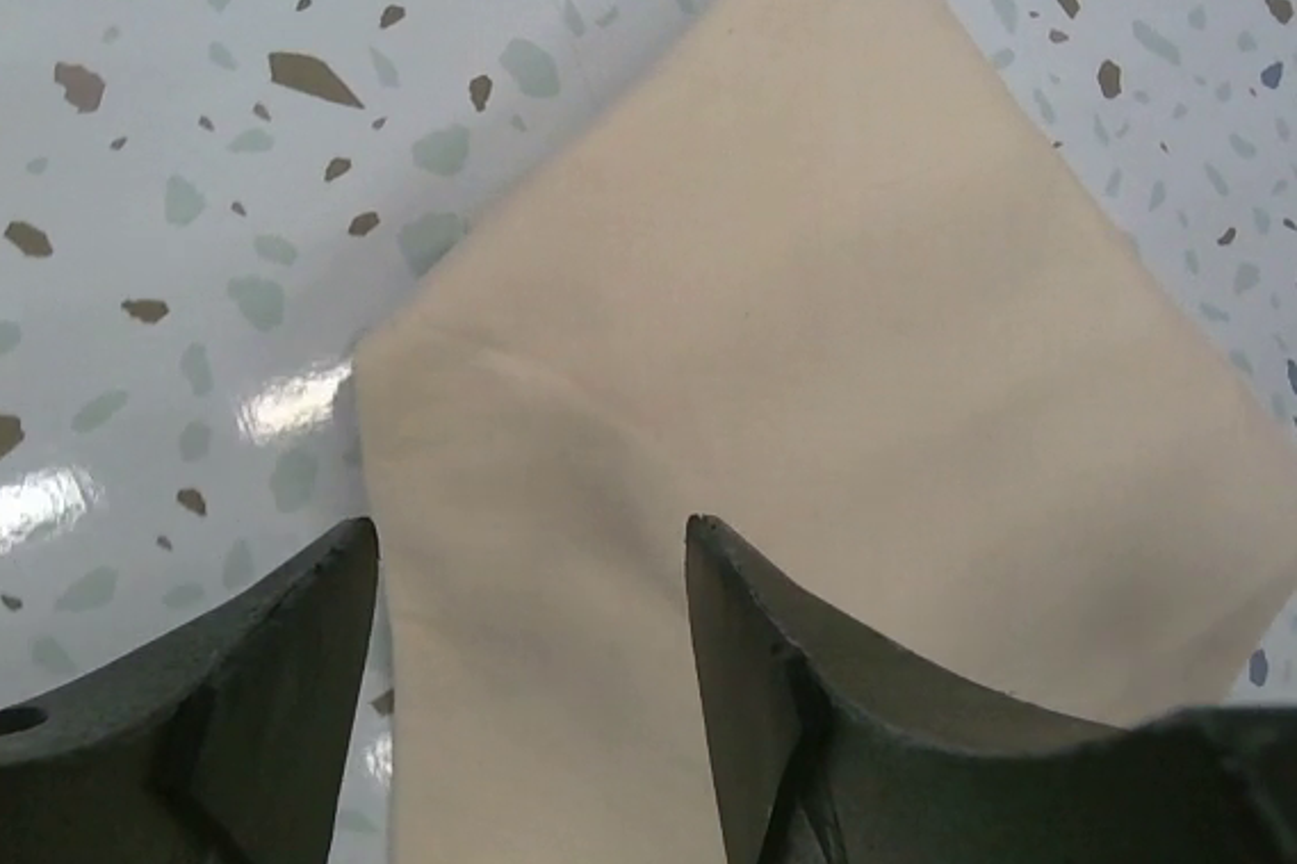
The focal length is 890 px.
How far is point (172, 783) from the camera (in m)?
0.070
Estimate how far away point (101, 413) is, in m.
0.261
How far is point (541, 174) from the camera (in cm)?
24.2
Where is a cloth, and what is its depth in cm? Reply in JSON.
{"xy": [812, 302], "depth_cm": 25.7}
